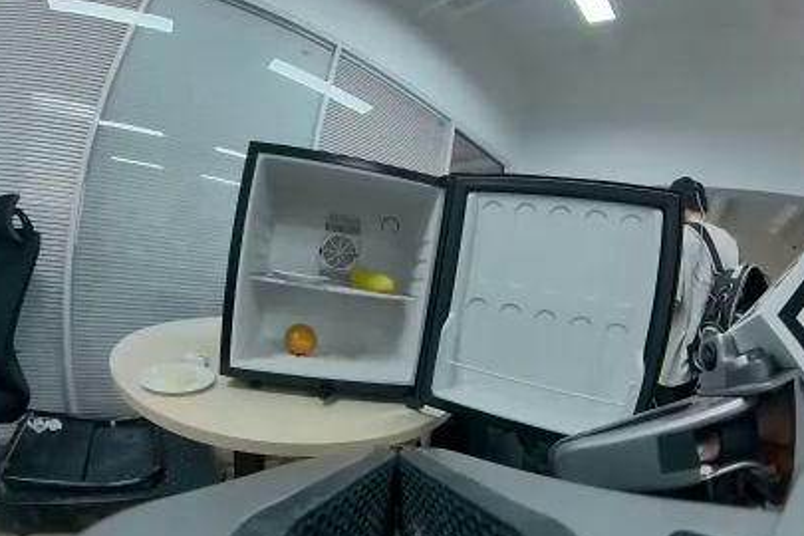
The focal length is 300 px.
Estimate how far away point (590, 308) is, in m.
0.431
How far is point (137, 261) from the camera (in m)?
1.096
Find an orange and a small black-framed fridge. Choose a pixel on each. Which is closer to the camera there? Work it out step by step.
Orange: pixel (300, 338), depth: about 64.0 cm
Small black-framed fridge: pixel (527, 306), depth: about 48.3 cm
Depths: 48.3 < 64.0
Closer: small black-framed fridge
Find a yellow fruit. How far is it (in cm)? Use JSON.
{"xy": [362, 278], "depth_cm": 69.9}
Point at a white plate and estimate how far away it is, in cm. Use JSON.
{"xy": [173, 376], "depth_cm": 50.9}
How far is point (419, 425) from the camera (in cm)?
53.2
